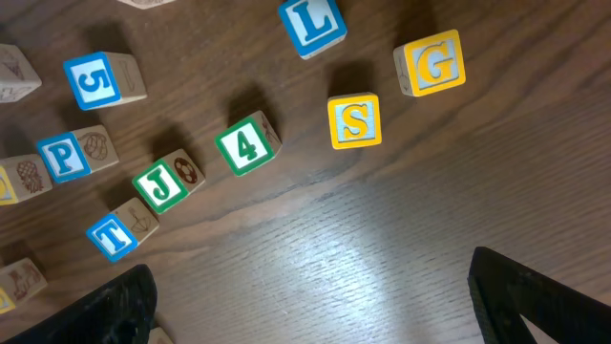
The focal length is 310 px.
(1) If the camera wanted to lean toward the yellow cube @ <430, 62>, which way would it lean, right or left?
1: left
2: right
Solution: 2
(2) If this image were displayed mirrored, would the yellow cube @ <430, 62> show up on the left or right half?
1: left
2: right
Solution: 1
